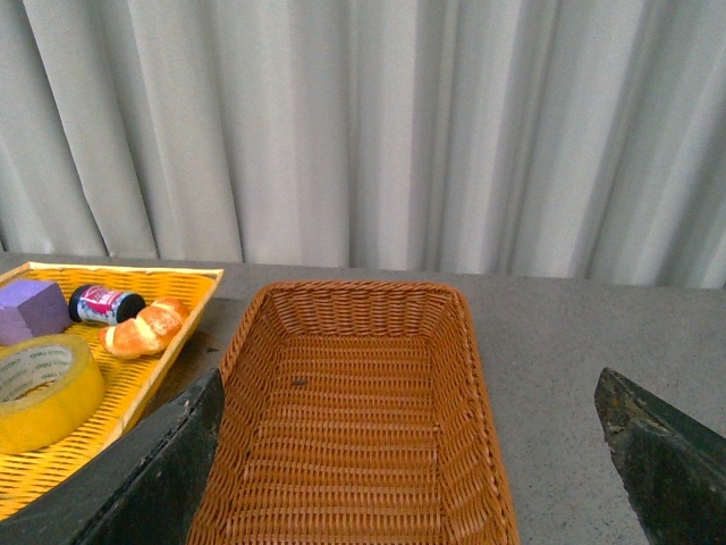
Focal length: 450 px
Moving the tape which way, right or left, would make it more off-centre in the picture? Left.
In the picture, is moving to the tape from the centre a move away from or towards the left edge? Towards.
